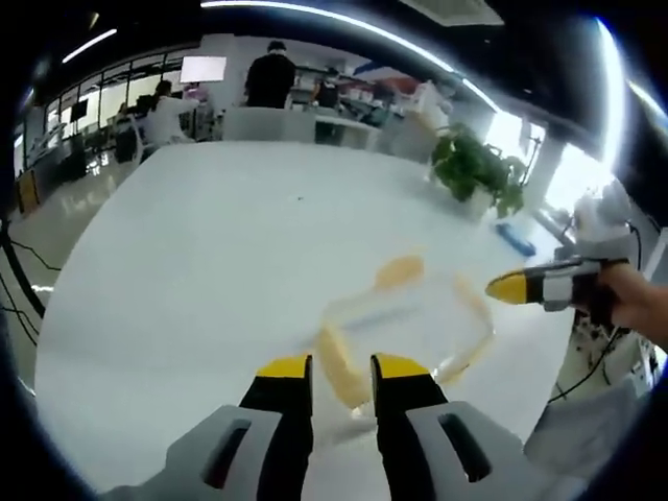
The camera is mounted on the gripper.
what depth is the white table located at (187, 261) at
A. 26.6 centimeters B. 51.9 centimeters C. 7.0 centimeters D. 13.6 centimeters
A
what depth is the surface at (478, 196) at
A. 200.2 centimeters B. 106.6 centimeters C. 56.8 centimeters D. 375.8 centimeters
C
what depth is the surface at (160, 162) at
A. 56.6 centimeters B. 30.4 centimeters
A
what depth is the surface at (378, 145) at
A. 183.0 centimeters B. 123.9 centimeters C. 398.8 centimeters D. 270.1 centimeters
D
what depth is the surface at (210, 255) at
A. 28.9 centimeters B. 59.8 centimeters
A
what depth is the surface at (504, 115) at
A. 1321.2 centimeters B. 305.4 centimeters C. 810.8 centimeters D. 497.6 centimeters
B
